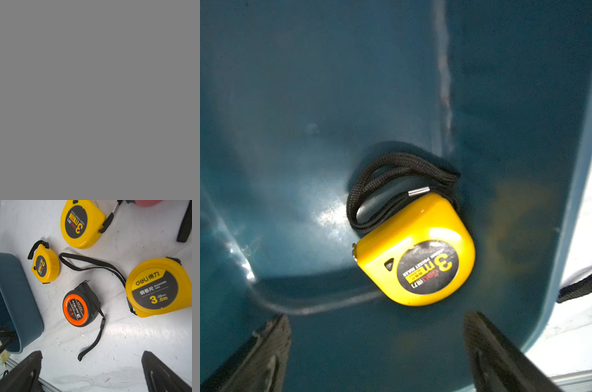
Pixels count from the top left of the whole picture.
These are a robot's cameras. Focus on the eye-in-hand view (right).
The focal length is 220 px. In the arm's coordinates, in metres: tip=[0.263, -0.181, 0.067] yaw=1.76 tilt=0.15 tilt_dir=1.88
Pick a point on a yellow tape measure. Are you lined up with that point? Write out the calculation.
Yellow tape measure: at (415, 251)
Spot straight below the gripper: (360, 270)
Offset right in the picture: about 0.030 m
Offset up in the picture: about 0.009 m
Picture right, in the arm's axes = (cos(yaw), sin(yaw)) = (cos(1.76), sin(1.76)) = (-0.188, 0.982)
Picture up, in the arm's axes = (-sin(yaw), cos(yaw)) = (-0.982, -0.188)
Move = offset right * picture right + offset up * picture up = 0.030 * (-0.188, 0.982) + 0.009 * (-0.982, -0.188) = (-0.014, 0.028) m
Goal = tip + move = (0.263, -0.181) + (-0.014, 0.028) = (0.249, -0.153) m
Distance to move = sqrt((-0.014)^2 + 0.028^2) = 0.031 m
Lined up (within 0.02 m)? 0.031 >= 0.02, so no
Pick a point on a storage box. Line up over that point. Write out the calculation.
Storage box: at (215, 136)
Spot straight below the gripper: (360, 270)
Offset right in the picture: about -0.065 m
Offset up in the picture: about 0.066 m
Picture right, in the arm's axes = (cos(yaw), sin(yaw)) = (cos(1.76), sin(1.76)) = (-0.188, 0.982)
Picture up, in the arm's axes = (-sin(yaw), cos(yaw)) = (-0.982, -0.188)
Move = offset right * picture right + offset up * picture up = -0.065 * (-0.188, 0.982) + 0.066 * (-0.982, -0.188) = (-0.053, -0.076) m
Goal = tip + move = (0.263, -0.181) + (-0.053, -0.076) = (0.210, -0.257) m
Distance to move = sqrt((-0.053)^2 + (-0.076)^2) = 0.093 m
Already lined up (within 0.02 m)? 0.093 >= 0.02, so no
